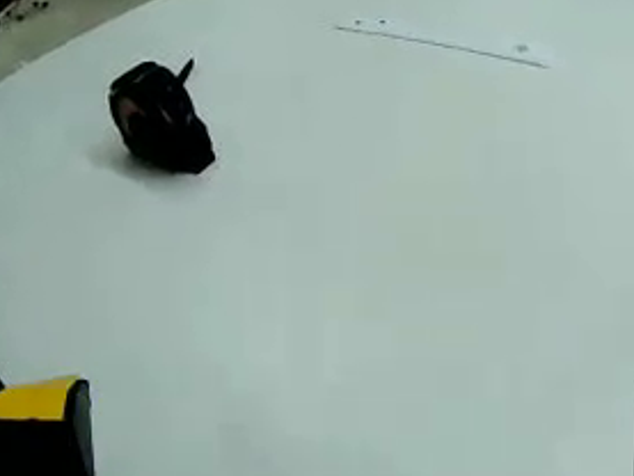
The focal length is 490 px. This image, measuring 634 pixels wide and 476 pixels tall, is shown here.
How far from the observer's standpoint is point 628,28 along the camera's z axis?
0.589 m

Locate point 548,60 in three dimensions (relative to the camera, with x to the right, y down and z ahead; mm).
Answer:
(284, -213, 515)

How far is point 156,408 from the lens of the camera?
25.7 centimetres

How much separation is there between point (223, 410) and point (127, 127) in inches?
10.84

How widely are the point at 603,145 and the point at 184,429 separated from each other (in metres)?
0.410

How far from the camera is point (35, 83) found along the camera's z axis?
61.1cm

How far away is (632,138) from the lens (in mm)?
387

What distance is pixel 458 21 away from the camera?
622mm

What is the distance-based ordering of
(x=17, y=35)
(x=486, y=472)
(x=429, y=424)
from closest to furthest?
(x=486, y=472) → (x=429, y=424) → (x=17, y=35)

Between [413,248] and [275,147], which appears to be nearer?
[413,248]

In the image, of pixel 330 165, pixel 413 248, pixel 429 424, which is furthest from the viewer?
pixel 330 165

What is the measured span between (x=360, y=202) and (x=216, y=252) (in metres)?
0.115

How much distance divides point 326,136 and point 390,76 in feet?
0.438

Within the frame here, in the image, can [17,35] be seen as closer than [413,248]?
No

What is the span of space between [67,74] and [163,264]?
45.3 centimetres

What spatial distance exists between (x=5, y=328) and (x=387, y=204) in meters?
0.307

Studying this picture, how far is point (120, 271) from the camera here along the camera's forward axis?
0.336m

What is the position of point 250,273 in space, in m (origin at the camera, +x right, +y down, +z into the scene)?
(-0.045, 0.025, 0.326)

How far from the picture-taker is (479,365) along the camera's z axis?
258 mm

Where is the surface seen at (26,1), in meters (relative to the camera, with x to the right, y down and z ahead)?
(-3.062, -2.227, 3.839)

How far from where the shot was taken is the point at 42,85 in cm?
59.9

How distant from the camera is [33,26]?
3.248 m

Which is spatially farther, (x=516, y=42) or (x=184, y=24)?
(x=184, y=24)
